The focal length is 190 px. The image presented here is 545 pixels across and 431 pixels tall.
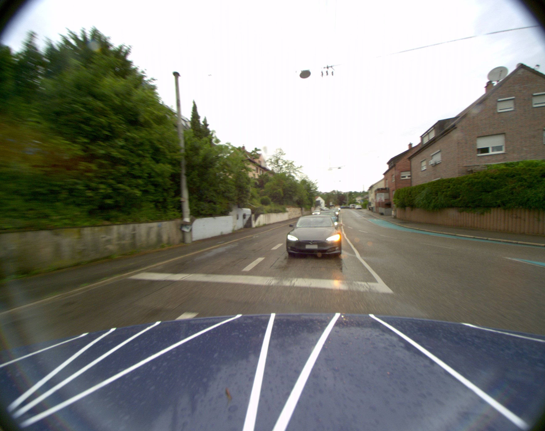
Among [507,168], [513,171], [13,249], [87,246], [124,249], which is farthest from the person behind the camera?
[507,168]

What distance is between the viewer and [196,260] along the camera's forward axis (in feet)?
25.0

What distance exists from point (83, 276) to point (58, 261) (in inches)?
38.3

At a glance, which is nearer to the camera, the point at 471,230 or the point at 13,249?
the point at 13,249

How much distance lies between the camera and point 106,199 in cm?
750

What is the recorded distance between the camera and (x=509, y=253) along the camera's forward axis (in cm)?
798

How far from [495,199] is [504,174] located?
5.20 feet

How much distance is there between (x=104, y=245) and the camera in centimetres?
701

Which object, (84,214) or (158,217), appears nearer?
(84,214)

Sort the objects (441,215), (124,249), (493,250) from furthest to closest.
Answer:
(441,215) → (493,250) → (124,249)

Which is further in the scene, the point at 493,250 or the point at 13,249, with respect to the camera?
the point at 493,250

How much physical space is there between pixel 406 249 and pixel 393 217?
75.0 feet

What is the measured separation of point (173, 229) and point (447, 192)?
67.1ft

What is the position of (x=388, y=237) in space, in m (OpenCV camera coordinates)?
(7.64, 1.31, 12.69)

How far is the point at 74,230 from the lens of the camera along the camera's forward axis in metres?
6.25

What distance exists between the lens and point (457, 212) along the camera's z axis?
15.4m

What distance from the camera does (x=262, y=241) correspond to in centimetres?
1213

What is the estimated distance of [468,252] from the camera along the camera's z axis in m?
8.06

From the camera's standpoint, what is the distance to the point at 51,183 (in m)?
5.96

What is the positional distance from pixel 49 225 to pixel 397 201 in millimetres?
27243

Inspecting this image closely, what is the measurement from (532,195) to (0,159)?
22996 mm

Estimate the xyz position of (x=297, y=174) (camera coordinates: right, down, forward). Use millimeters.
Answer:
(5158, -9184, 41387)

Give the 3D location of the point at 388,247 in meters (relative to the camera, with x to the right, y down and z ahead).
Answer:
(5.44, 1.41, 9.09)
